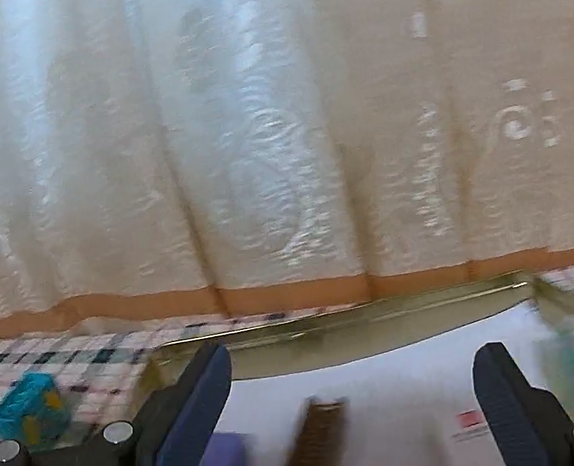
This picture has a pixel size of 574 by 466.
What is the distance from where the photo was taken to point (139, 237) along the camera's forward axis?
1.286ft

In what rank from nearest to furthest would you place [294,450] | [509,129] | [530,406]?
[530,406], [294,450], [509,129]

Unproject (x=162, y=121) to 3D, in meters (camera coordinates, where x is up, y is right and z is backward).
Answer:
(0.100, -0.116, -0.361)

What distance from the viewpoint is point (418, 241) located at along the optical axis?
14.60 inches

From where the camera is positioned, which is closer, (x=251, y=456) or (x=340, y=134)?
(x=251, y=456)

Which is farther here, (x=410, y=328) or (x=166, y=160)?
(x=166, y=160)

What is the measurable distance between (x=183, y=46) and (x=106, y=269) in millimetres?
238

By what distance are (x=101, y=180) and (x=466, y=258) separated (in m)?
0.36

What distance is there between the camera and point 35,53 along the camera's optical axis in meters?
0.37

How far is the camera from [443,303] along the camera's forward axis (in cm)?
29.0

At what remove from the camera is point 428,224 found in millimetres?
364

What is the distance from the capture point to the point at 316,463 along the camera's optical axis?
0.618 ft

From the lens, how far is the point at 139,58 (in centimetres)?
34.0

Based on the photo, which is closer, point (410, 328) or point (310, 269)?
point (410, 328)

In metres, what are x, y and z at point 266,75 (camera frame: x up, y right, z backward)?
(0.128, -0.019, -0.324)

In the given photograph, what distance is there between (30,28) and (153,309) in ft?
1.12

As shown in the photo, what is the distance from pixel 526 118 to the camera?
1.022 ft

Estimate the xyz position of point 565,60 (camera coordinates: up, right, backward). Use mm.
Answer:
(160, 245, -292)

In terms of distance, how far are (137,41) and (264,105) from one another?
138 mm

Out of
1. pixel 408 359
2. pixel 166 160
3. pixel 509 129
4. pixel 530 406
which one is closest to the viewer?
pixel 530 406

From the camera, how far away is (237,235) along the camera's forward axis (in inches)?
15.15

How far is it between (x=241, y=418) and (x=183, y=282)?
18.3 centimetres

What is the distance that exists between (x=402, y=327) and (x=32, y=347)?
0.41 meters
